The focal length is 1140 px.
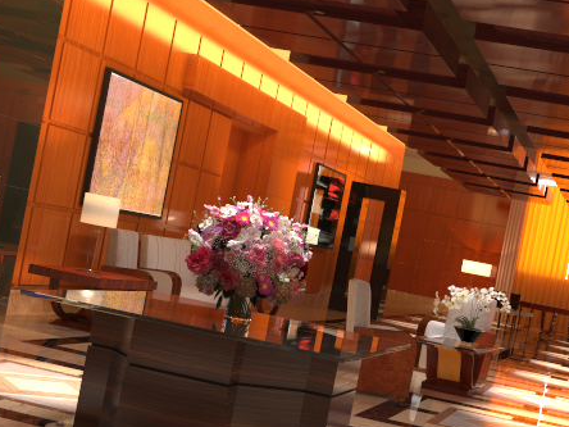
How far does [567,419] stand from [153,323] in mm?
6319

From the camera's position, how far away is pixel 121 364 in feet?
18.9

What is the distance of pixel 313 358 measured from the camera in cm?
559

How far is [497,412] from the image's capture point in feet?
33.6

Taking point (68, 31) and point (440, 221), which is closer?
point (68, 31)

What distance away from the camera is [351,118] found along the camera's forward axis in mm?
21715

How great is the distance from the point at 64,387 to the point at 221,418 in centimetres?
240

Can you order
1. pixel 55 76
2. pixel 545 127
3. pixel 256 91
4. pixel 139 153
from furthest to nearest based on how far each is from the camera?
pixel 256 91 > pixel 545 127 > pixel 139 153 > pixel 55 76

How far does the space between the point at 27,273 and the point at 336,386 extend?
20.5ft

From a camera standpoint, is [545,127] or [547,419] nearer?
[547,419]

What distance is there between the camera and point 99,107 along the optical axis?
12.0 meters

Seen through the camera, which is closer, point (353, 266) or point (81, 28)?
point (81, 28)

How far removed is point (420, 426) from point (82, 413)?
334 centimetres

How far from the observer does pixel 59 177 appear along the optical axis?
453 inches

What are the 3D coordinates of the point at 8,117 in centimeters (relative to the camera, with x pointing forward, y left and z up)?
(1036, 242, 84)

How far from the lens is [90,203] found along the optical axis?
10.8 metres

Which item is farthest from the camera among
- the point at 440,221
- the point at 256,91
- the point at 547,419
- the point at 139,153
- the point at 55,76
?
the point at 440,221

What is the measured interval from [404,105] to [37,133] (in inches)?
266

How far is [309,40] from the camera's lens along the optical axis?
1204cm

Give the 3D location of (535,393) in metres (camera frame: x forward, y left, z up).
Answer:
(12.66, -2.85, -2.04)

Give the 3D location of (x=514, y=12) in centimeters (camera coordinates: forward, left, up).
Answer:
(885, -180, 157)

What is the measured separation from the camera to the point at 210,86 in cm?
1438

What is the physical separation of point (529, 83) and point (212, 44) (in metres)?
4.47
